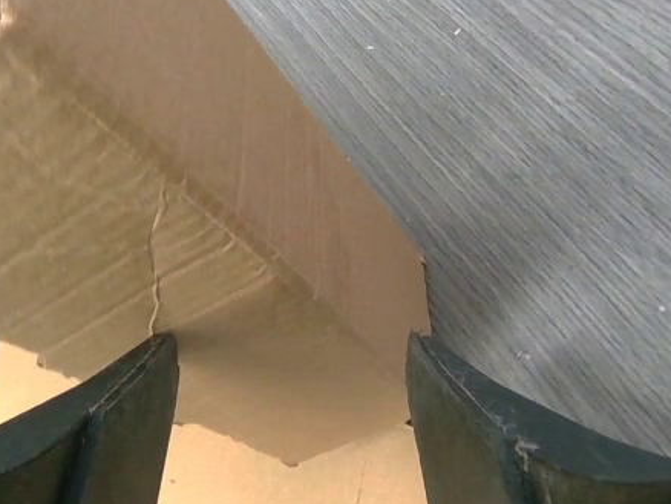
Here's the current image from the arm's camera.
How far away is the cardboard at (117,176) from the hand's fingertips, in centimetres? From the fingertips, the distance to the cardboard at (117,176) comes to 6.3cm.
